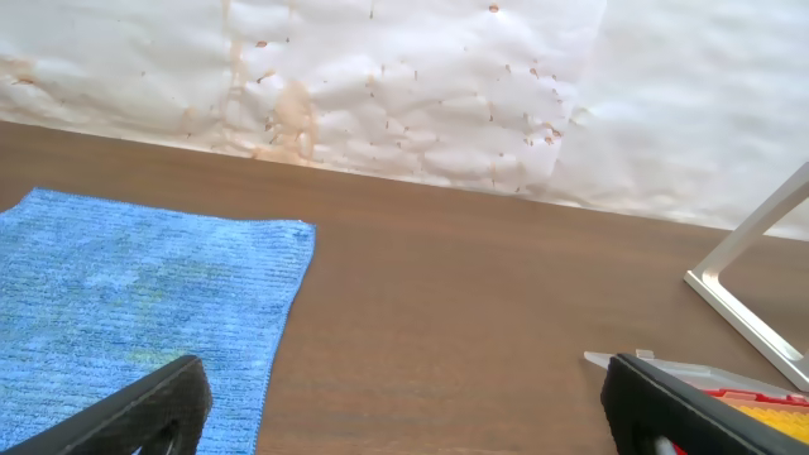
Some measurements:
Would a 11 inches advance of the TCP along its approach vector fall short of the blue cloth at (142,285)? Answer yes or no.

no

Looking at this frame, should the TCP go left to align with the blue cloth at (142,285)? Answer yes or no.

yes

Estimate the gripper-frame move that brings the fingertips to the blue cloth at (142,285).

left by 8.9 inches, down by 4.7 inches and forward by 7.8 inches

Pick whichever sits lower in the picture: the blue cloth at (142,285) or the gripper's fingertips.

the gripper's fingertips

